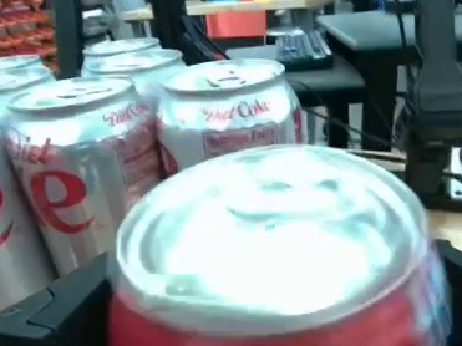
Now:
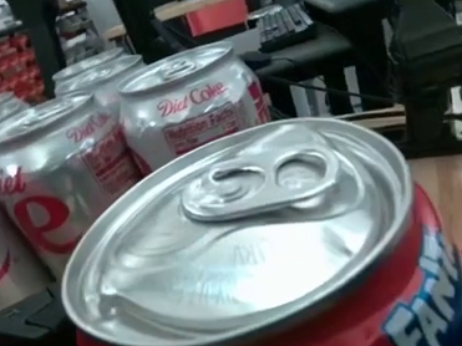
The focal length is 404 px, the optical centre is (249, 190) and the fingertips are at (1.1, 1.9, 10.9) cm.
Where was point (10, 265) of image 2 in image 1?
[11, 233]
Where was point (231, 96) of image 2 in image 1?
[275, 116]
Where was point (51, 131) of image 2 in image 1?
[88, 109]
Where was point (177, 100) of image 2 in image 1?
[223, 108]
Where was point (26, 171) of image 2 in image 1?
[55, 144]
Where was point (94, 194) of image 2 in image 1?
[115, 181]
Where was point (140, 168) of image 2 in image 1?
[164, 164]
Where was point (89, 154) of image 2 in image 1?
[120, 141]
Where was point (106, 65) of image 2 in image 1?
[141, 52]
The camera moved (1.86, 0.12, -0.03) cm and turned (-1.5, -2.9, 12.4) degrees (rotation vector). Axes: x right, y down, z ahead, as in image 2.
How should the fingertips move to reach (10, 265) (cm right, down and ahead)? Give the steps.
Match in image 1: (11, 233)
Lens distortion: small
With the camera's turn undone = (11, 233) rotated by (1.5, 2.9, -12.4) degrees = (52, 268)
Parallax in x = 52 - 10 = 42 px
Pixels from centre = 52 - 249 = -197 px
Depth = (focal length × move right - pixels from centre × move ahead) / parallax = (404 × 1.86 - (-197) × (-0.03)) / 42 = (751.44 - 5.91) / 42 = 745.53 / 42 = 17.8 cm
Right of the camera = (x - centre x) × depth / focal length = (10 - 249) × 17.8 / 404 = -10.5 cm
Down from the camera = (y - centre y) × depth / focal length = (265 - 190) × 17.8 / 404 = 3.3 cm
From the fingertips = (right, down, depth) - fingertips = (-10.5, 3.3, 17.8) - (1.1, 1.9, 10.9) = (-11.6, 1.4, 6.9) cm
Between the fingers? no
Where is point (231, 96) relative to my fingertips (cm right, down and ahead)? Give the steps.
Match in image 1: (275, 116)
Lens distortion: small
With the camera's turn undone = (275, 116) rotated by (1.5, 2.9, -12.4) degrees = (278, 99)
Parallax in x = 278 - 231 = 47 px
Pixels from centre = 278 - 249 = 29 px
Depth = (focal length × move right - pixels from centre × move ahead) / parallax = (404 × 1.86 - 29 × (-0.03)) / 47 = (751.44 - (-0.87)) / 47 = 752.31 / 47 = 16.0 cm
Right of the camera = (x - centre x) × depth / focal length = (231 - 249) × 16.0 / 404 = -0.7 cm
Down from the camera = (y - centre y) × depth / focal length = (96 - 190) × 16.0 / 404 = -3.7 cm
From the fingertips = (right, down, depth) - fingertips = (-0.7, -3.7, 16.0) - (1.1, 1.9, 10.9) = (-1.8, -5.6, 5.1) cm
Between the fingers? no
